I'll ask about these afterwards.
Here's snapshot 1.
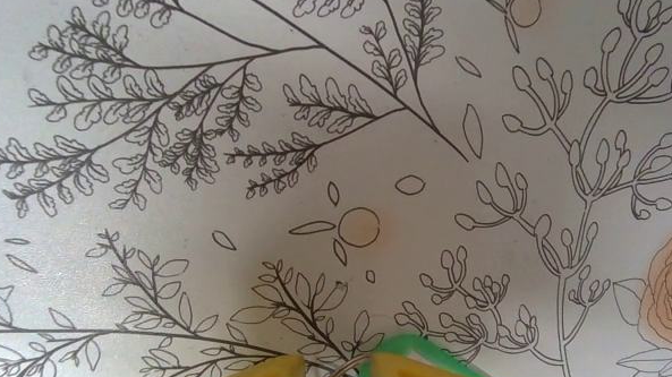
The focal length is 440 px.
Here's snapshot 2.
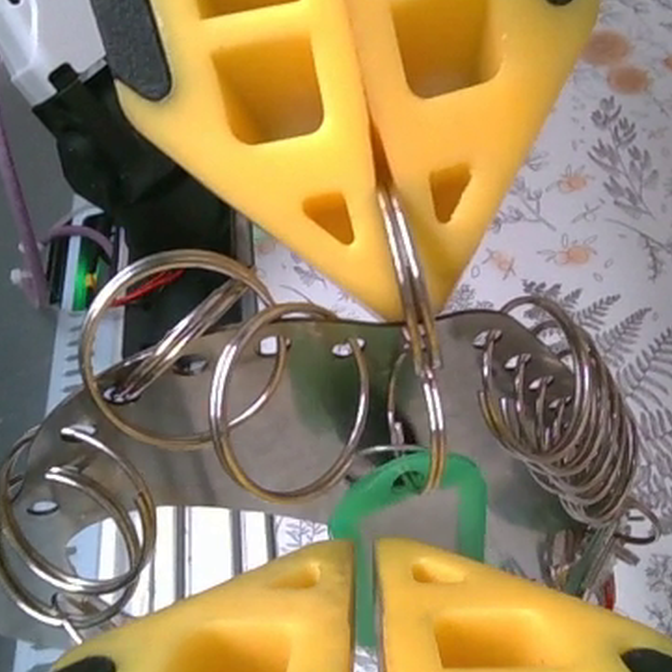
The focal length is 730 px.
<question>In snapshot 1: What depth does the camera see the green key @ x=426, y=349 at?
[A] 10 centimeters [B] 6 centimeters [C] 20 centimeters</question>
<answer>[A]</answer>
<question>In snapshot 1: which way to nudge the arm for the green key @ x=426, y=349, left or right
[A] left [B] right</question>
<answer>[B]</answer>
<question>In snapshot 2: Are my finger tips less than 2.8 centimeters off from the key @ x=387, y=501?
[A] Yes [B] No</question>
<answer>[A]</answer>
